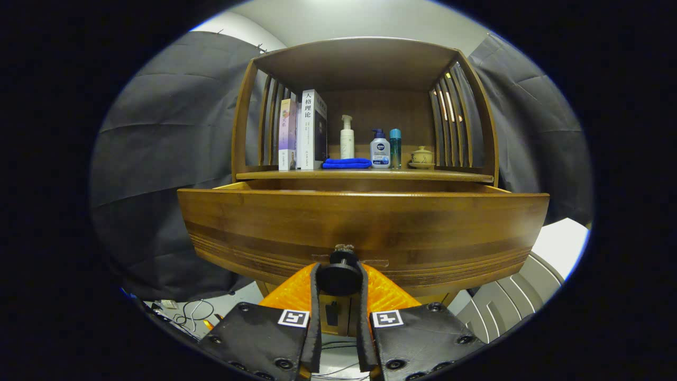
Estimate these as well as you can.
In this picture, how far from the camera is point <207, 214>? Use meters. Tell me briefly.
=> In this image, the depth of point <207, 214> is roughly 0.17 m.
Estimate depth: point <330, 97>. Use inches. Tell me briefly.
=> Along the camera's viewing axis, point <330, 97> is 25 in out.
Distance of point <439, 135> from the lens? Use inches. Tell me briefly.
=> The distance between the lens and point <439, 135> is 20 in.
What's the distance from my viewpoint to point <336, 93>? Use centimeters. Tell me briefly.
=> The z-distance from the camera to point <336, 93> is 62 cm.
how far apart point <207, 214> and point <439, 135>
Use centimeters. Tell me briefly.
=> The straight-line distance between point <207, 214> and point <439, 135> is 68 cm.
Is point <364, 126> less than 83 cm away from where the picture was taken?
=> yes
